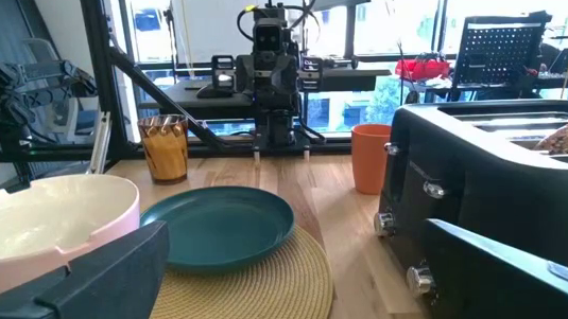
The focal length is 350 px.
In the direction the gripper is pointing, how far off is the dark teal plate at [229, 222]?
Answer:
Approximately 32.7 cm.
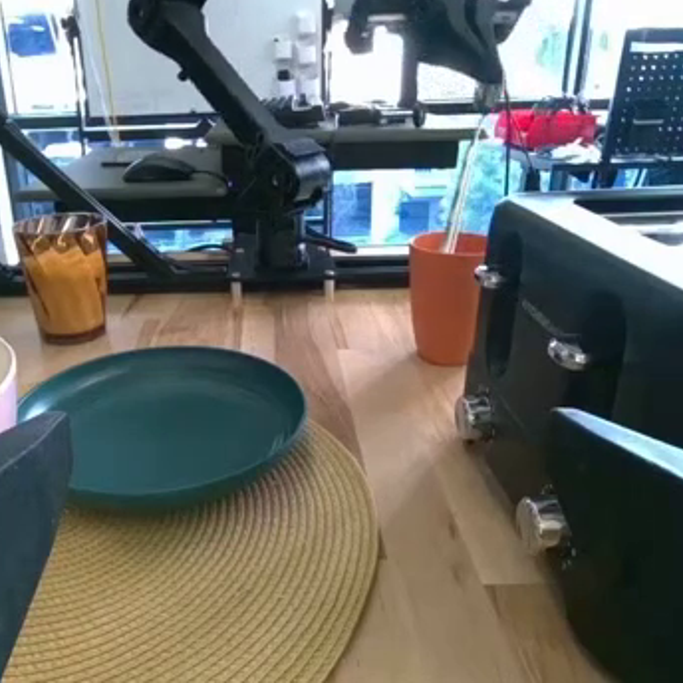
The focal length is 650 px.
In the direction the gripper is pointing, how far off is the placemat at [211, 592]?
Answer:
Approximately 15.6 cm.
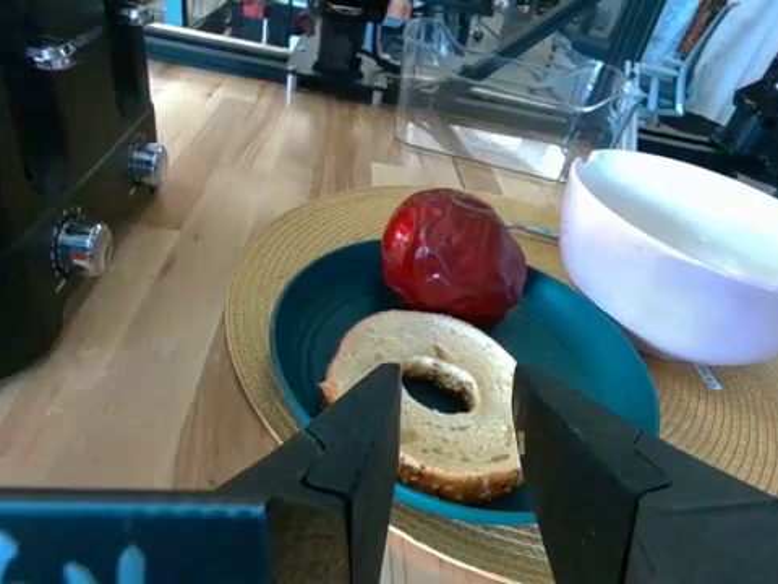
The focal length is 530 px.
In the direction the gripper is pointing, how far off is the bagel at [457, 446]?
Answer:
Approximately 9.2 cm.
